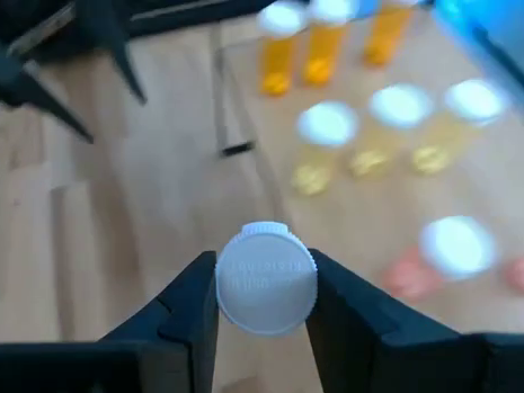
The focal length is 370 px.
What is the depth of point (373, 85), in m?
0.287
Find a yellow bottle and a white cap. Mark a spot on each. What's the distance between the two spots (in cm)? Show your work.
Yellow bottle: pixel (328, 122), depth: about 19.1 cm
White cap: pixel (266, 269), depth: about 8.9 cm
Difference across the image: about 7.3 cm
Depth difference = 19.1 - 8.9 = 10.2 cm
Straight-line distance = sqrt(difference across the image^2 + depth difference^2) = sqrt(7.3^2 + 10.2^2) = 12.5 cm
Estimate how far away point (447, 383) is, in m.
0.044
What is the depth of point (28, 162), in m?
0.432
